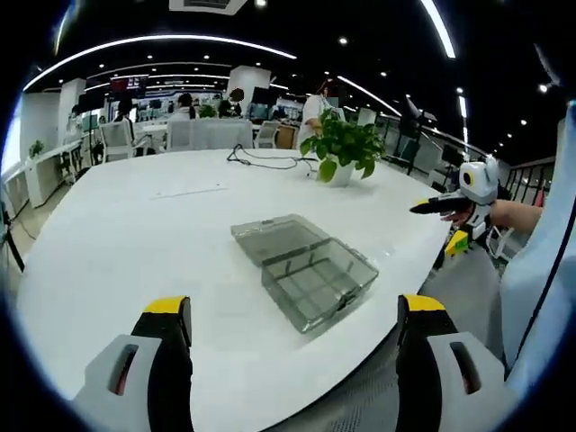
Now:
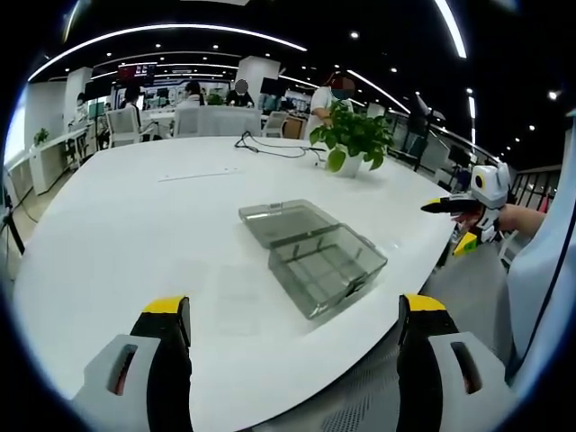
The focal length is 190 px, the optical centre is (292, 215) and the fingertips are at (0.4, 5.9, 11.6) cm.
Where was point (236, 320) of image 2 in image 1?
[231, 336]
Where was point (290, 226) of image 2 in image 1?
[281, 243]
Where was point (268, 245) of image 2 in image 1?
[260, 263]
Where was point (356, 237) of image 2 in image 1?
[347, 250]
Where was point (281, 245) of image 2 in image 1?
[272, 263]
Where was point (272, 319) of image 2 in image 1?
[266, 335]
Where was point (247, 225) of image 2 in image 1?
[240, 243]
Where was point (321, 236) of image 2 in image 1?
[312, 251]
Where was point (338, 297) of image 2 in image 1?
[331, 311]
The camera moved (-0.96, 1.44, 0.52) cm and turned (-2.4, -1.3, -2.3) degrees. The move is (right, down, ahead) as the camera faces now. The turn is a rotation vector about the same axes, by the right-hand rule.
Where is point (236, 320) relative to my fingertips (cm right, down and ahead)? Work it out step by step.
Same point in image 1: (231, 336)
Lens distortion: too large to triangulate
Depth by eye ≈ 19.6 cm
Right of the camera ≈ -6.7 cm
Down from the camera ≈ 12.6 cm
Offset = (right, down, depth) - fingertips = (-6.7, 12.6, 19.6) - (0.4, 5.9, 11.6) = (-7.1, 6.7, 8.0) cm
Between the fingers? no
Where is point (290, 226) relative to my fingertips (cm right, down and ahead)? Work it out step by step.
Same point in image 1: (281, 243)
Lens distortion: small
Without the rotation = (281, 243) rotated by (2.4, 1.3, 2.3) degrees = (284, 235)
Disparity in y = 235 - 226 = 9 px, too small to triangulate
Depth by eye ≈ 34.1 cm
Right of the camera = (x - centre x) * depth / focal length = (290 - 292) * 34.1 / 190 = -0.4 cm
Down from the camera = (y - centre y) * depth / focal length = (226 - 215) * 34.1 / 190 = 2.0 cm
Offset = (right, down, depth) - fingertips = (-0.4, 2.0, 34.1) - (0.4, 5.9, 11.6) = (-0.8, -3.9, 22.5) cm
Between the fingers? no
